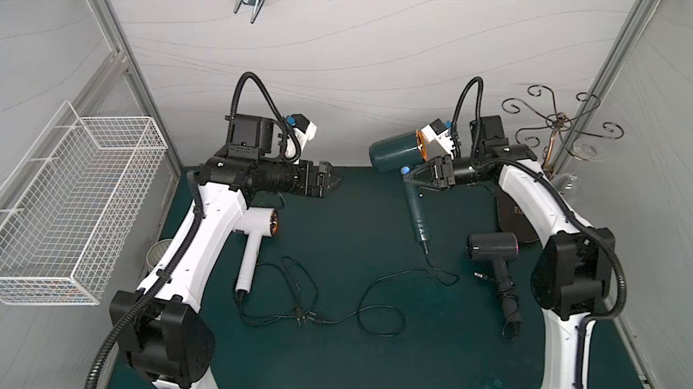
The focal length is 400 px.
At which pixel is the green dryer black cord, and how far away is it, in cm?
(311, 323), 91.4 cm
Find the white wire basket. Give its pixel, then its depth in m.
(61, 228), 0.701 m
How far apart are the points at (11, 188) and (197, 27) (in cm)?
51.2
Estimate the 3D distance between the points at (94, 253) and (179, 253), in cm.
20.6
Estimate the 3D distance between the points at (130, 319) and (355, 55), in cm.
78.7
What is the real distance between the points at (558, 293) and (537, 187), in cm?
17.7
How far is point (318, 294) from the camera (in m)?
0.968
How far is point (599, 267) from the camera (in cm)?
58.3
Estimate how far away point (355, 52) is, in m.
0.981
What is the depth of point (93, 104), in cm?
81.9
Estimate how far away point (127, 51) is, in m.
0.947
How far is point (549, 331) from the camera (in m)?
0.635
